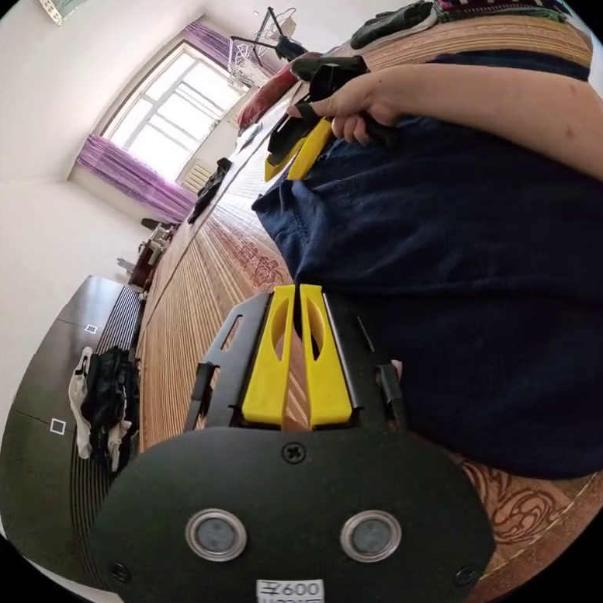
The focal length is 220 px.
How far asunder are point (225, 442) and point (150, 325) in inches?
46.88

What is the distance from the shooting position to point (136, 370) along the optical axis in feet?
2.735

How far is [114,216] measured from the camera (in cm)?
340.0

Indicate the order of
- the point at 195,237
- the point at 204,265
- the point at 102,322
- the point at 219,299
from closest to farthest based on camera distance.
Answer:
the point at 219,299 < the point at 204,265 < the point at 195,237 < the point at 102,322

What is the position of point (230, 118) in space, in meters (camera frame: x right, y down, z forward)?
(-1.545, -4.040, 3.655)

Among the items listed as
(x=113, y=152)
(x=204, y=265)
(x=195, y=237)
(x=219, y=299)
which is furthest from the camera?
(x=113, y=152)

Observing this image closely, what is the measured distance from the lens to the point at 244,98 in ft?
11.229

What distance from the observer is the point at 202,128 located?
366.5 cm

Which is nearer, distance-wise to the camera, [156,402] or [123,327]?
[156,402]

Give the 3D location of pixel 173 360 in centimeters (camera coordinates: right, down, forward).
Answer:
(-37.3, 17.8, 56.7)

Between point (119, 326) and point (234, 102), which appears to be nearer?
point (119, 326)

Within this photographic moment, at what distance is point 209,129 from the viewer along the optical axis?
12.189 ft

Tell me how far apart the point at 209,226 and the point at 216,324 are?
572 mm

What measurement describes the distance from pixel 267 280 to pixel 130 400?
0.823 meters

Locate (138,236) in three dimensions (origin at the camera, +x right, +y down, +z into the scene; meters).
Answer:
(-3.372, -1.305, 3.646)

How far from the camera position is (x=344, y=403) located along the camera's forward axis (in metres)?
0.070

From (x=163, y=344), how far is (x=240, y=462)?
31.85 inches

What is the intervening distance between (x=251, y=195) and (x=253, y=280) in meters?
0.383

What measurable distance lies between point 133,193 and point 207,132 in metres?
2.152

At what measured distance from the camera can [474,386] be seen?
0.114 meters

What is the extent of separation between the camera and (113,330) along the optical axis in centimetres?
145.1

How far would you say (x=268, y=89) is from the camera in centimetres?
113.1

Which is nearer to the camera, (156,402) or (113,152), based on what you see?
(156,402)
